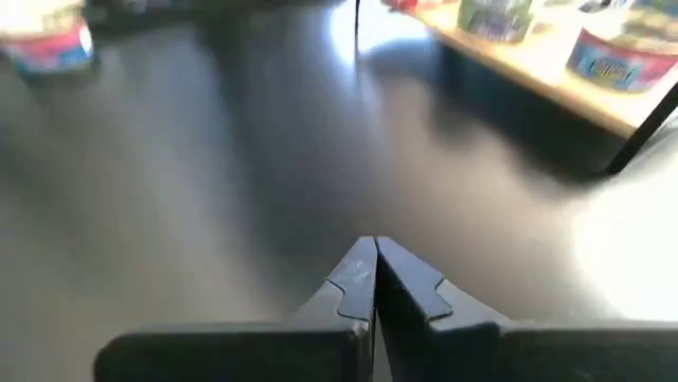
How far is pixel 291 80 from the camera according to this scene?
380 mm

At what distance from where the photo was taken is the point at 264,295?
0.20 m

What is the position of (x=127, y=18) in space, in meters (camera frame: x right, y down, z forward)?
(-0.301, -0.241, 0.472)

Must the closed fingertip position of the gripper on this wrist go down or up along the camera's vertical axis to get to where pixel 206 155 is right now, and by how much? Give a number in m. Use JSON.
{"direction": "up", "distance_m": 0.050}

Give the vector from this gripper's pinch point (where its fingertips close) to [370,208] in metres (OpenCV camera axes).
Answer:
(0.009, -0.007, 0.147)

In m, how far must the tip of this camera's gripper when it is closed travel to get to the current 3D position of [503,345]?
0.07

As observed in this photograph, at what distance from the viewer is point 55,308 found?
0.19 m

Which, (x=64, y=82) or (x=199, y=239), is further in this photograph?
(x=64, y=82)

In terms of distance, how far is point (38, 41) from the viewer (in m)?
0.34

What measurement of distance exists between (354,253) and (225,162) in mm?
222

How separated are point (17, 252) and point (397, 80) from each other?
361 millimetres

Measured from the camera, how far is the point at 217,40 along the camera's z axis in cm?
44.5

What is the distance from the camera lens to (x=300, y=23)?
0.50 m

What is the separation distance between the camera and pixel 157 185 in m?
0.26

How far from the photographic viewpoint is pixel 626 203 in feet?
0.90

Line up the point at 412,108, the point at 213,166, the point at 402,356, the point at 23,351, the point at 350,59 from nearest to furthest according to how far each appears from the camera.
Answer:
the point at 402,356 < the point at 23,351 < the point at 213,166 < the point at 412,108 < the point at 350,59

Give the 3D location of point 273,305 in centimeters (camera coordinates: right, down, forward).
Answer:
(-4.1, 6.6, 20.1)

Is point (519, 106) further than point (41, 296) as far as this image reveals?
Yes

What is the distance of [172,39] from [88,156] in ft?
0.76

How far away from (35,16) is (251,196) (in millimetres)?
334

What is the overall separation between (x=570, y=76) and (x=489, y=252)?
0.21m

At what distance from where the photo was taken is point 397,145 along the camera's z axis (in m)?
0.31

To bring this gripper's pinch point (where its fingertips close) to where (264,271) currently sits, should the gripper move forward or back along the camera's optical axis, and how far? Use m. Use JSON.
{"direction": "forward", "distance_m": 0.107}

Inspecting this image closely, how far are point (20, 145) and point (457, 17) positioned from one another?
1.512 feet

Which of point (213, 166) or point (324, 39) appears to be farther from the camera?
point (324, 39)

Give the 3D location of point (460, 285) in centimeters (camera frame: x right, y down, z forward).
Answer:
(7.3, 5.9, 21.5)

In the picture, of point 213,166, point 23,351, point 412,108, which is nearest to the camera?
point 23,351
